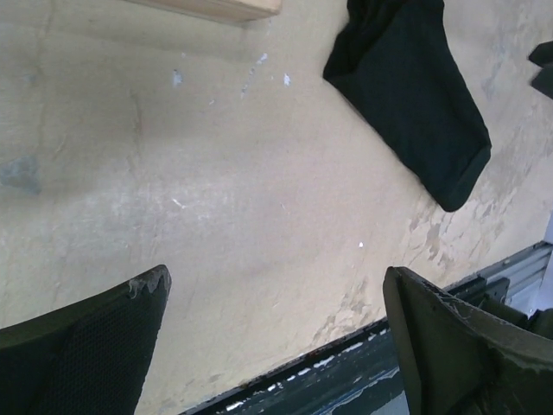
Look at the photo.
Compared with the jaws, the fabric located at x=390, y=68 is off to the right.
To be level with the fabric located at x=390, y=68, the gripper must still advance seven inches.
